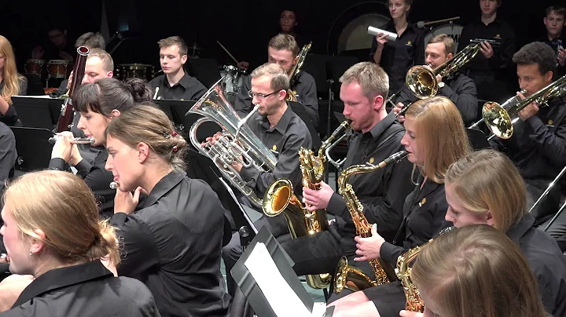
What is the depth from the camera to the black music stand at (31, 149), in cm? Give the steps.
Edges: (30, 127), (30, 171)
True size across the view: about 29.6 cm
Size in the image = 171 - 127 = 44 px
Focal length: about 660 px
Depth = focal length * true size / size in the image = 660 * 29.6 / 44 = 444.0 cm
